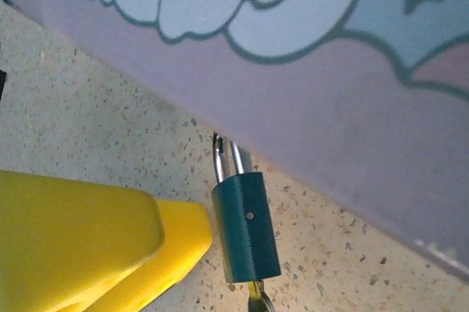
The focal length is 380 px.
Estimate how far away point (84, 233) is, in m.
0.080
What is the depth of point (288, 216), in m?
0.136
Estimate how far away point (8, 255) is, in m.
0.071
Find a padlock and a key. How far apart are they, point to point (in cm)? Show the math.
Padlock: pixel (247, 226), depth ~ 8.4 cm
Key: pixel (263, 303), depth ~ 9.2 cm
Offset across the image ~ 2.0 cm
Depth offset = 9.2 - 8.4 = 0.8 cm
Straight-line distance = sqrt(offset across the image**2 + depth offset**2) = sqrt(2.0**2 + 0.8**2) = 2.2 cm
